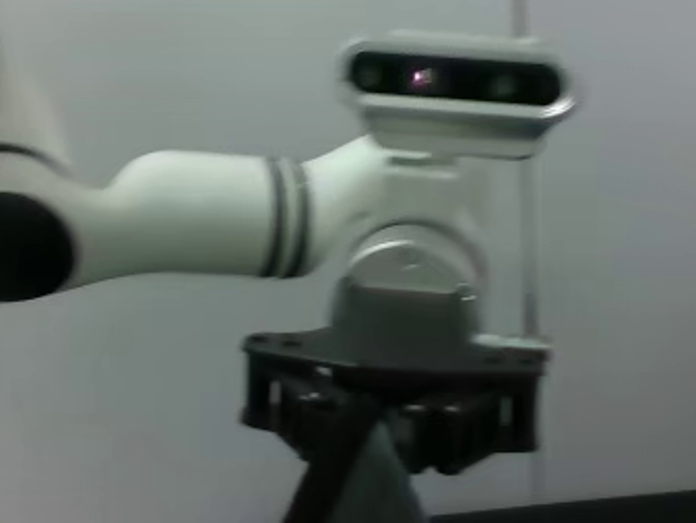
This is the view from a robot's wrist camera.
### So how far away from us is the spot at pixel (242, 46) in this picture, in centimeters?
76.9

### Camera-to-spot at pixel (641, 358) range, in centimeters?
85.6

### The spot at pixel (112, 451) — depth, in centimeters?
85.3

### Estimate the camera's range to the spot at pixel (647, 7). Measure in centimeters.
79.0

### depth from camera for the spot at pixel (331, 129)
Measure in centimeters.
78.8

